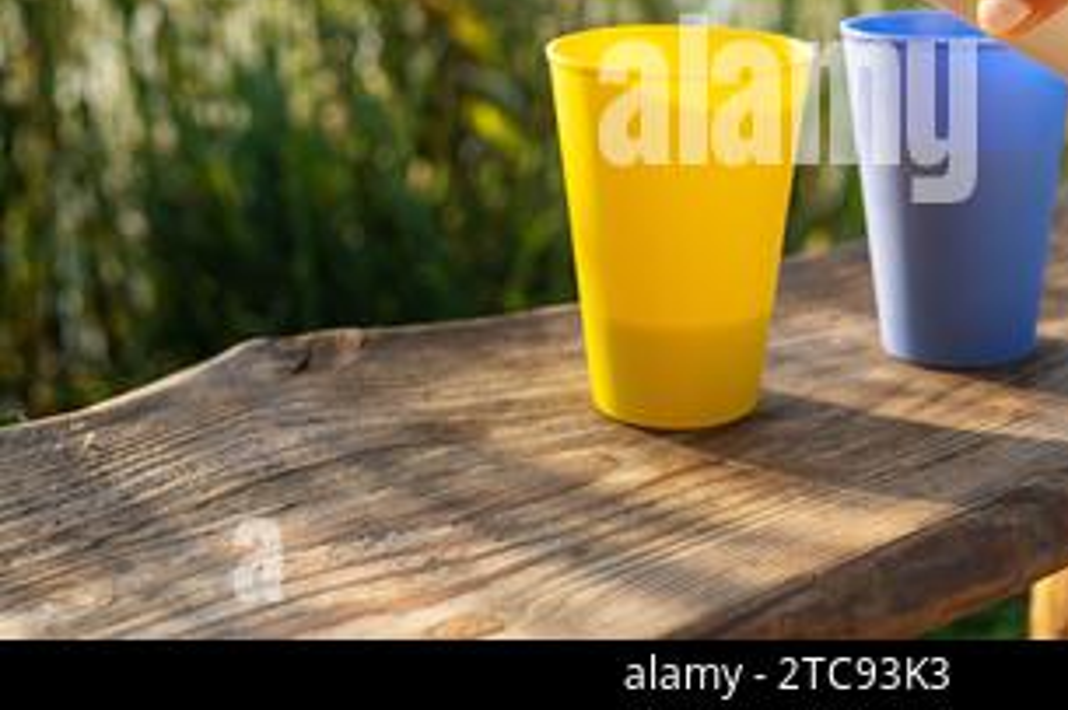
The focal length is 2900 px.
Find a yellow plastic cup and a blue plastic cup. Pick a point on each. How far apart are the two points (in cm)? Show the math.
Yellow plastic cup: pixel (677, 211), depth ≈ 87.7 cm
Blue plastic cup: pixel (954, 183), depth ≈ 95.1 cm
Offset in the image plane ≈ 8.8 cm
Depth offset = 95.1 - 87.7 = 7.4 cm
Straight-line distance = √(offset in the image plane² + depth offset²) = √(8.8² + 7.4²) = 11.5 cm
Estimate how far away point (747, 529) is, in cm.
82.0
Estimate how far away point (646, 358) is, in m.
0.896
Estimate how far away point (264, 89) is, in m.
1.422
